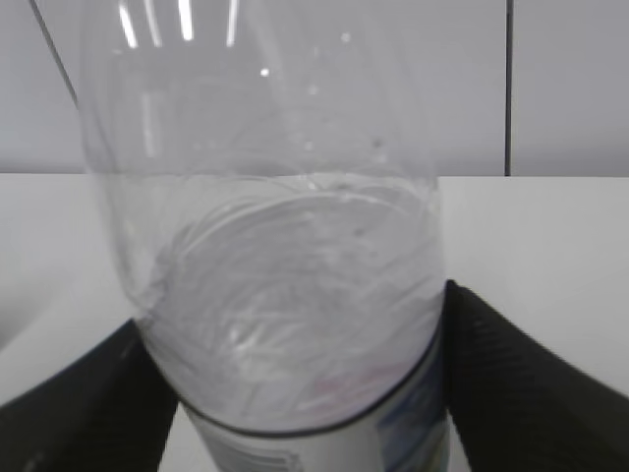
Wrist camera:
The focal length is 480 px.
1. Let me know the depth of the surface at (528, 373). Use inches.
I'd say 3.1 in.
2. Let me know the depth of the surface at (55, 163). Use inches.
I'd say 22.9 in.
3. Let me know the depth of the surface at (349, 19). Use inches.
I'd say 14.2 in.
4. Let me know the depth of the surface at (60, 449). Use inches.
I'd say 2.5 in.
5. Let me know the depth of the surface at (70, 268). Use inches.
I'd say 15.0 in.
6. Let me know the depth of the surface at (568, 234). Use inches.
I'd say 11.7 in.
